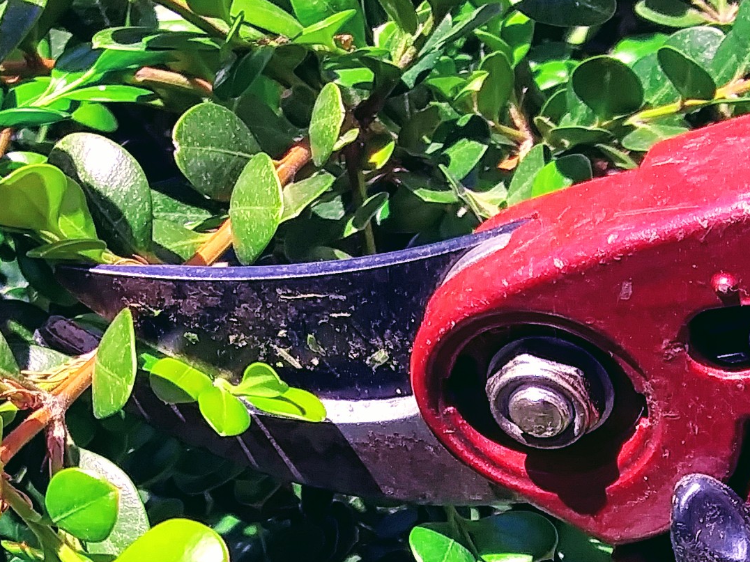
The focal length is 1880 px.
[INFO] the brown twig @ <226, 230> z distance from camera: 10 in
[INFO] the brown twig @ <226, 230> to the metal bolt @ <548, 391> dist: 2 in
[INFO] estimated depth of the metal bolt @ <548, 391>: 9 in
